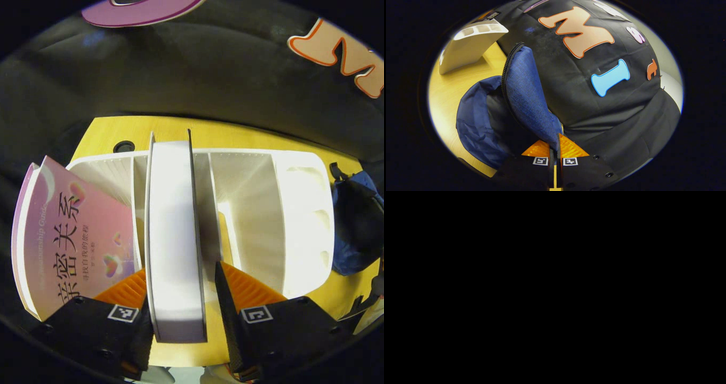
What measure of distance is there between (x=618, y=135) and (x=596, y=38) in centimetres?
82.0

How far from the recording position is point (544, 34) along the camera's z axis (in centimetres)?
33.2

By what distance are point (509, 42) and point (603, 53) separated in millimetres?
573

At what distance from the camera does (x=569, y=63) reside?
40.4 centimetres

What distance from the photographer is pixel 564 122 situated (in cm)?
58.8

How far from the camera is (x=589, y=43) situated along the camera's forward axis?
12.95 inches

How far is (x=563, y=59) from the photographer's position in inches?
15.60

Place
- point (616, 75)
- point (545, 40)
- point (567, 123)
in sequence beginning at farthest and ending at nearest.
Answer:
1. point (567, 123)
2. point (616, 75)
3. point (545, 40)

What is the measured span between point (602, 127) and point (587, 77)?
0.49m

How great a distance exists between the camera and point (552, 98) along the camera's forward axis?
504 mm

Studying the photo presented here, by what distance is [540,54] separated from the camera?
15.49 inches

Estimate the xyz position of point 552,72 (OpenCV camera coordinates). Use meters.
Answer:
(-0.023, -0.151, 0.435)

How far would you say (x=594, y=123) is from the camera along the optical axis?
22.68 inches

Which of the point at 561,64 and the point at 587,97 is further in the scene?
the point at 587,97

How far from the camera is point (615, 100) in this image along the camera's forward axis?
48.0cm

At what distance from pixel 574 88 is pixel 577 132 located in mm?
429

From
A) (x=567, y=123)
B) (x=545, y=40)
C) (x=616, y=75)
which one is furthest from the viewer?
(x=567, y=123)

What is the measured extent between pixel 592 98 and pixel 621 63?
323 mm

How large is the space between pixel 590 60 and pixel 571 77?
0.495 feet

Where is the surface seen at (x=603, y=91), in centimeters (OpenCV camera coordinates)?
(28.1, -4.6, 45.7)

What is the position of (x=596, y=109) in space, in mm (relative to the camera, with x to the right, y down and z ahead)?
(266, 91, 518)

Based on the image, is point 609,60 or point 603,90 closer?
point 609,60

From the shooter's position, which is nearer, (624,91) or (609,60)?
(609,60)
